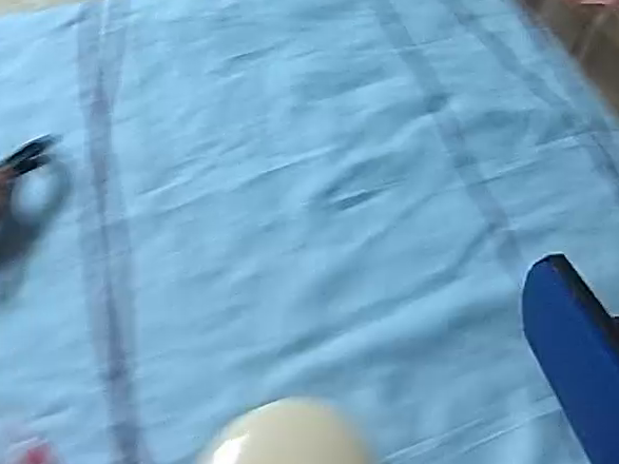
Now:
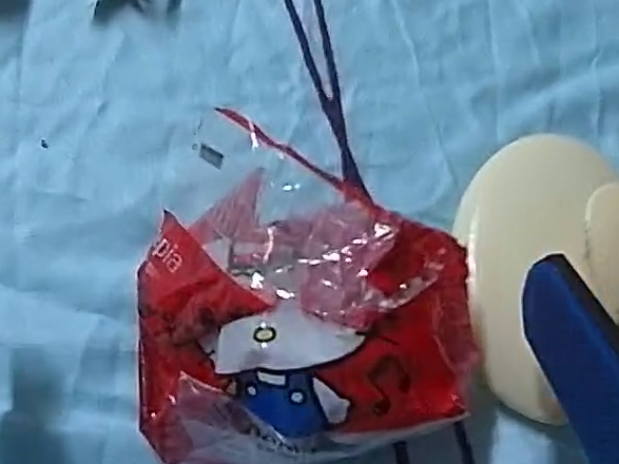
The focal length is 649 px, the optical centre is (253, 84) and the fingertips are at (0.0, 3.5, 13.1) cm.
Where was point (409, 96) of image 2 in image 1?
[182, 368]
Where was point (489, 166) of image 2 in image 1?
[231, 429]
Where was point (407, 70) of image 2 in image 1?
[184, 344]
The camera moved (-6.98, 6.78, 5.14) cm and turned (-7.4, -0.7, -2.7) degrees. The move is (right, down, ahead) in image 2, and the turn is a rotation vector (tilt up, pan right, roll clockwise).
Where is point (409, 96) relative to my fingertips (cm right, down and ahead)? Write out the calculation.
In image 1: (182, 368)
Lens distortion: large, but it mostly cancels out here
Corrected for the turn = (182, 368) rotated by (7.4, 0.7, 2.7) degrees = (182, 269)
Parallax in x = 182 - 409 = -227 px
Pixels from centre = 182 - 253 = -71 px
Depth = (focal length * move right - pixels from centre * move ahead) / parallax = (649 * (-6.98) - (-71) * 5.14) / (-227) = (-4530.02 - (-364.94)) / (-227) = -4165.08 / (-227) = 18.3 cm
Right of the camera = (x - centre x) * depth / focal length = (409 - 253) * 18.3 / 649 = 4.4 cm
Down from the camera = (y - centre y) * depth / focal length = (96 - 84) * 18.3 / 649 = 0.3 cm
Offset = (right, down, depth) - fingertips = (4.4, 0.3, 18.3) - (0.0, 3.5, 13.1) = (4.4, -3.2, 5.2) cm
Between the fingers? no
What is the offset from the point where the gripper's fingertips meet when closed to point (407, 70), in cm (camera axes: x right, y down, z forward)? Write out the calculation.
In image 1: (184, 344)
Lens distortion: large, but it mostly cancels out here
Corrected for the turn = (184, 344) rotated by (7.4, 0.7, 2.7) degrees = (185, 248)
Parallax in x = 185 - 407 = -222 px
Pixels from centre = 185 - 253 = -68 px
Depth = (focal length * move right - pixels from centre * move ahead) / parallax = (649 * (-6.98) - (-68) * 5.14) / (-222) = (-4530.02 - (-349.52)) / (-222) = -4180.5 / (-222) = 18.8 cm
Right of the camera = (x - centre x) * depth / focal length = (407 - 253) * 18.8 / 649 = 4.5 cm
Down from the camera = (y - centre y) * depth / focal length = (70 - 84) * 18.8 / 649 = -0.4 cm
Offset = (right, down, depth) - fingertips = (4.5, -0.4, 18.8) - (0.0, 3.5, 13.1) = (4.5, -3.9, 5.7) cm
Between the fingers? no
